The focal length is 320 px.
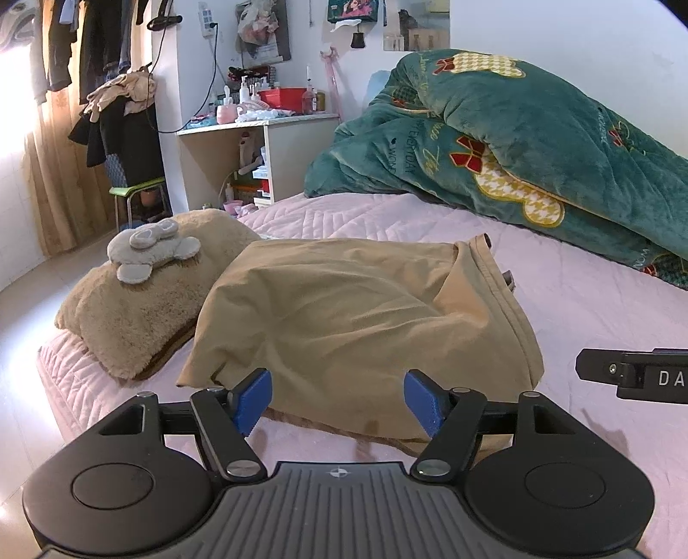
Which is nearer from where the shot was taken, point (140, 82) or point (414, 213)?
point (414, 213)

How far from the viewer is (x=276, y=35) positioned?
51.73 inches

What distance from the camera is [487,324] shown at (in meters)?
0.223

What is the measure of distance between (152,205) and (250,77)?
4.979 ft

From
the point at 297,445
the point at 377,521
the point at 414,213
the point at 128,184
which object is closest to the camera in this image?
the point at 377,521

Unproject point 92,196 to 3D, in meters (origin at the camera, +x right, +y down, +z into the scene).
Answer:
(-2.141, -0.875, 2.085)

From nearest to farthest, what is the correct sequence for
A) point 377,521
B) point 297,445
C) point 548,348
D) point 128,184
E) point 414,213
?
point 377,521 < point 297,445 < point 548,348 < point 414,213 < point 128,184

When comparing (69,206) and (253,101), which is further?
(69,206)

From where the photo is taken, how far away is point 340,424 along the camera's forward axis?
0.765ft

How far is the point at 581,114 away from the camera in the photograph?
0.511 m

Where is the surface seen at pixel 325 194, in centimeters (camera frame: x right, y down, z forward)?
(-3.6, -26.6, 80.0)

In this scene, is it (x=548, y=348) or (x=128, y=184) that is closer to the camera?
(x=548, y=348)

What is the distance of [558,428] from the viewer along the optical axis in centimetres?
7.1

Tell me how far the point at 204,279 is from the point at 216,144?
155.8 centimetres

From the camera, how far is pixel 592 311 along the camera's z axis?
1.253 ft

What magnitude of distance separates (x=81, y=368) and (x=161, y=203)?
7.978 feet

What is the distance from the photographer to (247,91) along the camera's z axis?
4.259 ft

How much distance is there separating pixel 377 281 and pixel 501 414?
0.195 meters

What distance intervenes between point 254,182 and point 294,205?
104.6 centimetres

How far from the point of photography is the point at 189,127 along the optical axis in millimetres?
1333

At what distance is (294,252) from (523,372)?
23.8cm

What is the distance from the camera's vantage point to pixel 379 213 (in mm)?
634

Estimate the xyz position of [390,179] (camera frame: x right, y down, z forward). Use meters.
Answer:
(0.121, -0.283, 0.735)
